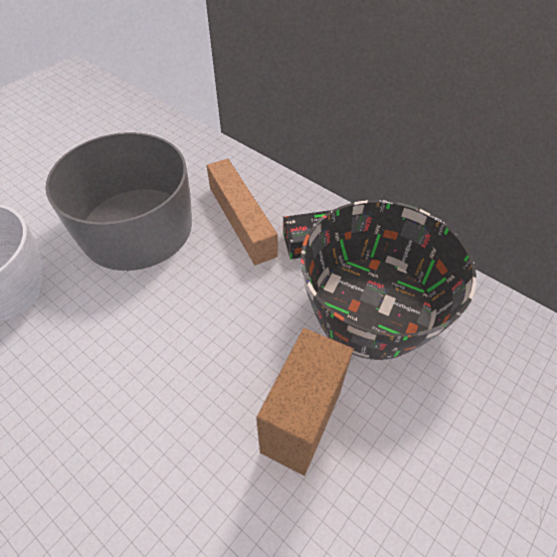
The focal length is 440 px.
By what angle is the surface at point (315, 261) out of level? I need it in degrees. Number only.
76

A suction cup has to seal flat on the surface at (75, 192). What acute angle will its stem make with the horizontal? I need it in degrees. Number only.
5

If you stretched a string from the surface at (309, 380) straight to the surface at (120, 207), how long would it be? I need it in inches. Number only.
12.0

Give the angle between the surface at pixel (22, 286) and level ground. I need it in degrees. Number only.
80

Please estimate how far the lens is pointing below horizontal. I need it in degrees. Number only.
54

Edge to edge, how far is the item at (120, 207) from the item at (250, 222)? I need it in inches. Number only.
1.1

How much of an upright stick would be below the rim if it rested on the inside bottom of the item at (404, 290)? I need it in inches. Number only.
2.4

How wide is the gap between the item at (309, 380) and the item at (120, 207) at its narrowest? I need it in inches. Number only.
6.6

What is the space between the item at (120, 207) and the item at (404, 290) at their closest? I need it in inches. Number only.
4.8

